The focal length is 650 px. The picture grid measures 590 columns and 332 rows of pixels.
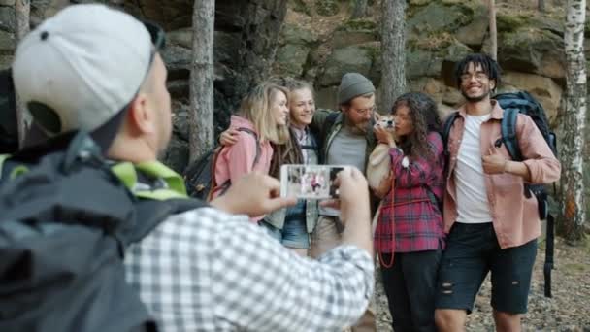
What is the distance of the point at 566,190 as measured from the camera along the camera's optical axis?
10.3m

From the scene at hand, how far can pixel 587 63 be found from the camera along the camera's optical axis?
1429cm

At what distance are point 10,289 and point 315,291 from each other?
61 cm

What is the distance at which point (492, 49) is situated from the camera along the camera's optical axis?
12.3m

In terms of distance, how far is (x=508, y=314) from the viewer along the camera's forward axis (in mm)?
4371

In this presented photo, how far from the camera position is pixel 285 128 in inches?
191

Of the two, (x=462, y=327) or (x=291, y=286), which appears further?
(x=462, y=327)

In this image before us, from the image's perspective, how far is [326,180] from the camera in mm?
1999

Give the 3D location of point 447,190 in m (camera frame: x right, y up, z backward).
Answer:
(1.07, -0.17, -4.51)

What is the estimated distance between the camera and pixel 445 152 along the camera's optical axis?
179 inches

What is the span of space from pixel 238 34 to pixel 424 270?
7918 mm

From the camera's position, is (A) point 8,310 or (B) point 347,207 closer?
(A) point 8,310

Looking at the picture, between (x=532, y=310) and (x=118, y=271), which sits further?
(x=532, y=310)

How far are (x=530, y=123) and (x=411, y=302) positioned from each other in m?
1.47

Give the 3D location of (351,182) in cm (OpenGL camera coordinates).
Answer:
(15, -4, -175)

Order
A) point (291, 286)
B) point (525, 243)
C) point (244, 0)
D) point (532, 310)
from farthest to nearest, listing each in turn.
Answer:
point (244, 0) → point (532, 310) → point (525, 243) → point (291, 286)

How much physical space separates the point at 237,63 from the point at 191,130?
129 inches

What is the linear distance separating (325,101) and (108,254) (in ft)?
40.7

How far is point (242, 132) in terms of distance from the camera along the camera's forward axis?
473 centimetres

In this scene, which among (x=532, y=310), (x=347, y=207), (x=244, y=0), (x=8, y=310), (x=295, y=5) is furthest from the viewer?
(x=295, y=5)

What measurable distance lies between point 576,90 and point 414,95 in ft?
21.3

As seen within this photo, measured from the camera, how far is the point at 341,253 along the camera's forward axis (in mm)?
1558

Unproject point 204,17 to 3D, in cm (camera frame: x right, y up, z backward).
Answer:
(-119, 193, -845)
